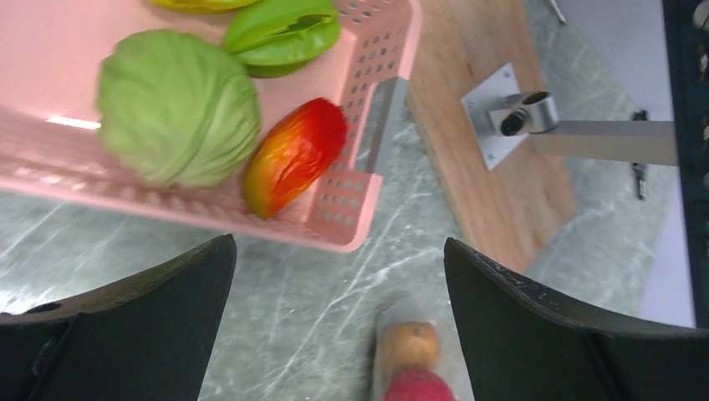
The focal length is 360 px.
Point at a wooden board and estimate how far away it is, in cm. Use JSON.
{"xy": [512, 202], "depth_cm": 48.6}
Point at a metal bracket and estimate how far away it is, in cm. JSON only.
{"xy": [498, 87], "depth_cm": 44.2}
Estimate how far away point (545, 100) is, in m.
0.385
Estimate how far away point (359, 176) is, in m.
0.292
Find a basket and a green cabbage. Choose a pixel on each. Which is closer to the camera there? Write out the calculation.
Basket: at (60, 35), depth ≈ 23.7 cm
Green cabbage: at (175, 99), depth ≈ 20.5 cm
Comparison: 20.5 < 23.7
Closer: green cabbage
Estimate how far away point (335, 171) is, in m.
0.320
